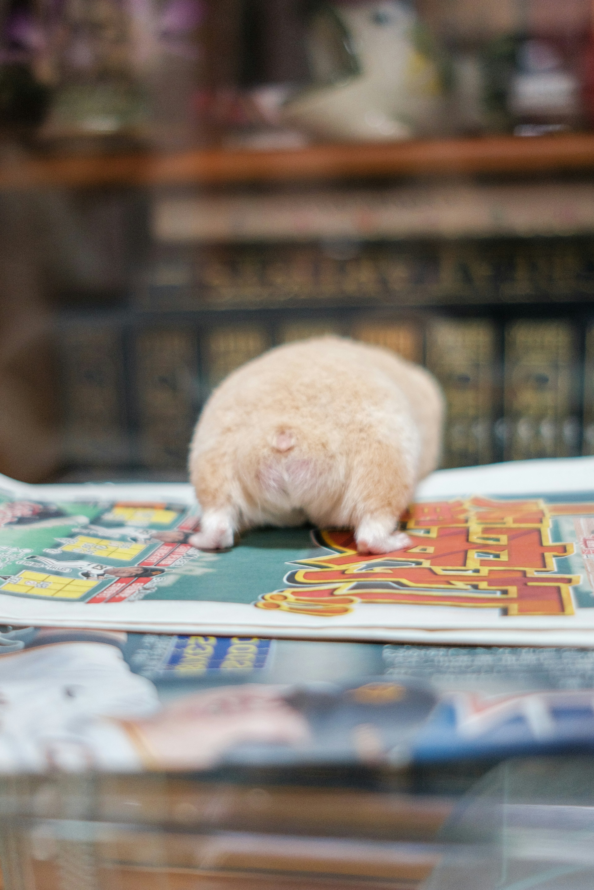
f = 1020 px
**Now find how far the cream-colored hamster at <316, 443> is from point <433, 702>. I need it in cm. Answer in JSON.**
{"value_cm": 8.9}

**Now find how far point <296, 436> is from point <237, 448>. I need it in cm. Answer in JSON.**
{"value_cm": 1.8}

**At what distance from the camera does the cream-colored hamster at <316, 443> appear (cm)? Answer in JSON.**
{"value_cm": 26.2}

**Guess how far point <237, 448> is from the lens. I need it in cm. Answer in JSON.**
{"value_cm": 26.9}

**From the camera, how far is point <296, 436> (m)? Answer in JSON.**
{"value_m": 0.260}

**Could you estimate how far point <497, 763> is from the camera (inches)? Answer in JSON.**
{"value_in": 7.3}

